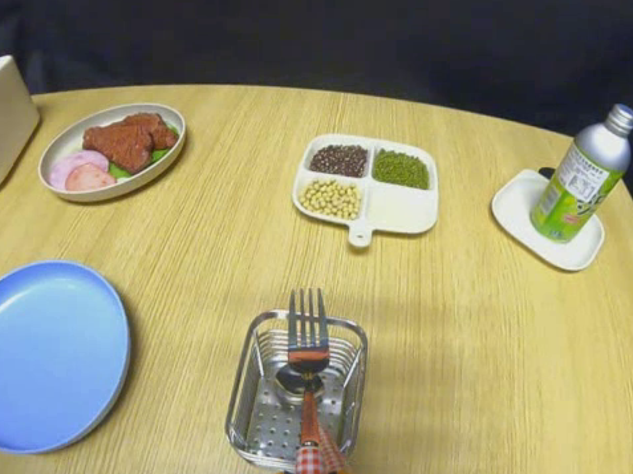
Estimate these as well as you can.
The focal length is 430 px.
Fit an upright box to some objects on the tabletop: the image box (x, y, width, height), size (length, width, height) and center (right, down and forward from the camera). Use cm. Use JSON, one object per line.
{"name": "white divided tray", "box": [292, 134, 147, 114], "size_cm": [14.4, 13.7, 1.6], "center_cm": [5.1, -5.2, 44.1]}

